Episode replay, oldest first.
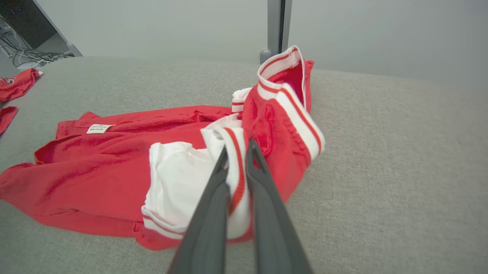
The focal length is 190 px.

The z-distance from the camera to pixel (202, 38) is 64.5 centimeters.
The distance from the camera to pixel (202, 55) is 70.4 centimeters.
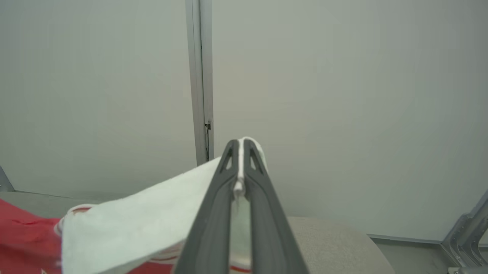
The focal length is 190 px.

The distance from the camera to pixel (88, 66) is 57.9 centimeters.
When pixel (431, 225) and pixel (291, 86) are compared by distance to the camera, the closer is pixel (291, 86).
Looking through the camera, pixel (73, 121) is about 66.4 centimeters away.
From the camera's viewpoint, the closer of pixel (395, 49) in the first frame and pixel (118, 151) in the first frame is pixel (118, 151) in the first frame.
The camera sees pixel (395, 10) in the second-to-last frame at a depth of 42.5 centimeters.
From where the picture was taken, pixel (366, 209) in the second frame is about 70.9 centimeters away.
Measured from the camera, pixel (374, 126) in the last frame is 57.5 centimeters away.
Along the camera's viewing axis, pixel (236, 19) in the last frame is 49.7 centimeters out.
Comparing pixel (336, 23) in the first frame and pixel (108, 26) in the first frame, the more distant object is pixel (108, 26) in the first frame.
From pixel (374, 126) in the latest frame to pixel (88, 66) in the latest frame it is 92.9 centimeters.
